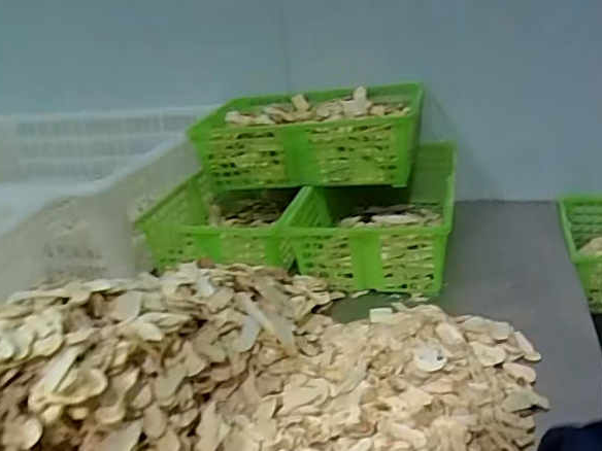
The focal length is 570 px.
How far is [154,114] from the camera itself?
3.860 feet

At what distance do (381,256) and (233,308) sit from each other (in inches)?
8.64

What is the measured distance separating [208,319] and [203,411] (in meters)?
0.097

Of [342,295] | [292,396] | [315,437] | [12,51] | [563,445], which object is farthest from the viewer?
[12,51]

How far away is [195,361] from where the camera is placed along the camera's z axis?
0.549m

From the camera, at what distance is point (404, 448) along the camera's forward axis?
1.624 feet

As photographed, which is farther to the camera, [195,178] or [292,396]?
[195,178]

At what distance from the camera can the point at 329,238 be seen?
2.479 feet

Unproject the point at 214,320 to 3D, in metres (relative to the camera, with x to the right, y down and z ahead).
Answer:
(-0.093, 0.103, 0.623)

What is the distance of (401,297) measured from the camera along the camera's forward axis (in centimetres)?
75.3

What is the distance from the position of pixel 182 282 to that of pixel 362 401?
9.71 inches

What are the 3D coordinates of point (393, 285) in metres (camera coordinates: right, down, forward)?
(0.123, 0.081, 0.766)

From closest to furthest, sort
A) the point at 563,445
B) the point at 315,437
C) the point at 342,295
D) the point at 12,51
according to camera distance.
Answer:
the point at 563,445 → the point at 315,437 → the point at 342,295 → the point at 12,51

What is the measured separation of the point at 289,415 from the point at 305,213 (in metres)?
0.398

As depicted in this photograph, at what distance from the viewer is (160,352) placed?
1.720 ft

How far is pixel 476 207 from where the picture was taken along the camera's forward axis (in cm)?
95.4

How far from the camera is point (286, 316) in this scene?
0.690 meters

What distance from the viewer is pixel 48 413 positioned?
0.450 metres

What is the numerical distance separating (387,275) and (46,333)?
43.3 cm

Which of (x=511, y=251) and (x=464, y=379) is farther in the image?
(x=511, y=251)

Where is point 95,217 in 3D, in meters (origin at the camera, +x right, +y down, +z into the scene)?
(-0.294, -0.011, 0.829)

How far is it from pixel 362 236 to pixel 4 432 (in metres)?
0.455

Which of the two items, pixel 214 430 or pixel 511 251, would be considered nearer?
pixel 214 430
